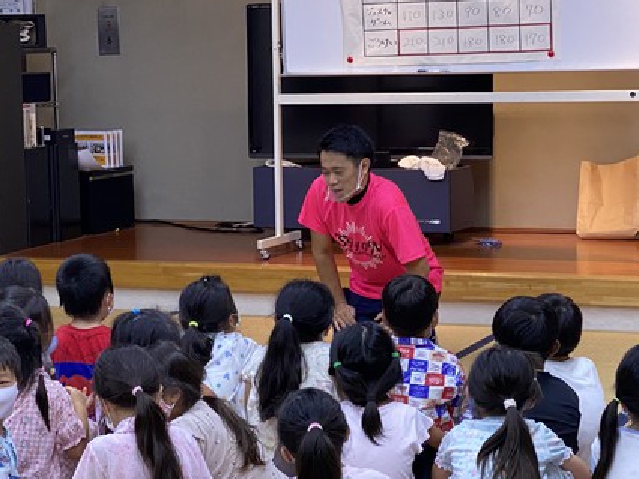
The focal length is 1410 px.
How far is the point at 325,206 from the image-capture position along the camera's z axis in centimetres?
455

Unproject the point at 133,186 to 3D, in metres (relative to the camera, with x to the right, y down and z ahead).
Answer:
(-1.06, -0.30, 8.02)

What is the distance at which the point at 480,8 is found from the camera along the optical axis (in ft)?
19.7

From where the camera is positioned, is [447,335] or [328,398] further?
[447,335]

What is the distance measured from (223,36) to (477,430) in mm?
5289

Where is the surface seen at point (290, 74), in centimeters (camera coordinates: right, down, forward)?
(-13, -75, 644)

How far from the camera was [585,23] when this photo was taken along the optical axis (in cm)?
590

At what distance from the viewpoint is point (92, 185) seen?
750 cm

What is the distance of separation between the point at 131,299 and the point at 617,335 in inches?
86.1

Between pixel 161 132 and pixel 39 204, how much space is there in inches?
50.0

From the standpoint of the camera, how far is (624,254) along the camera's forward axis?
643cm

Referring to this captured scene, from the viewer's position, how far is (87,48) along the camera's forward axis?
8.21 m

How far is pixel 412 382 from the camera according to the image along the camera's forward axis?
11.2ft

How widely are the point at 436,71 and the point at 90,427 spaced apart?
3.01 m

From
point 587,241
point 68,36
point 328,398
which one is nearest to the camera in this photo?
point 328,398

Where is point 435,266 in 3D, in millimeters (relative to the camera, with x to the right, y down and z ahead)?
(363, 85, 4441)

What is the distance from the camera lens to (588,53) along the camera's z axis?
5908 mm

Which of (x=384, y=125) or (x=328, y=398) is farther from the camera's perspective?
(x=384, y=125)

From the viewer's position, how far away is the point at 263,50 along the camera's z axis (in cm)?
713

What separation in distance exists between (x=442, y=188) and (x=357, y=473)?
12.4 feet

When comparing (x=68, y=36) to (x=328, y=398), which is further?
(x=68, y=36)

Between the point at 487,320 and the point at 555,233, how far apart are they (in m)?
1.57

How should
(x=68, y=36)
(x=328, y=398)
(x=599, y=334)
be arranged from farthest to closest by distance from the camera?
(x=68, y=36), (x=599, y=334), (x=328, y=398)
